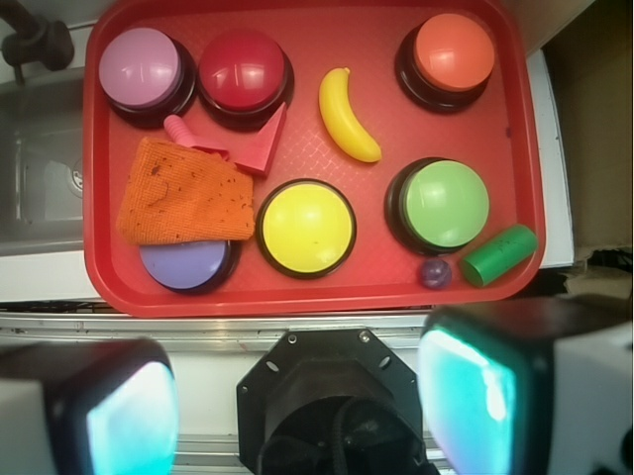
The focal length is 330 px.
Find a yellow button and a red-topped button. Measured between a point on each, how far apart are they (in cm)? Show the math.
Yellow button: at (305, 226), depth ~ 26.0 cm
Red-topped button: at (244, 66), depth ~ 26.0 cm
Offset in the image plane ~ 13.9 cm
Depth offset = 26.0 - 26.0 = 0.0 cm
Distance = sqrt(offset in the image plane**2 + depth offset**2) = sqrt(13.9**2 + 0.0**2) = 13.9 cm
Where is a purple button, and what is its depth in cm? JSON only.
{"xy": [183, 265], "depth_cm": 26.3}
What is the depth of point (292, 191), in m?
0.264
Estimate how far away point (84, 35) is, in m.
0.303
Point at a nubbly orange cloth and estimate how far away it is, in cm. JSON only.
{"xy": [185, 195], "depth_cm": 23.3}
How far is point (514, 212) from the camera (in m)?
0.295
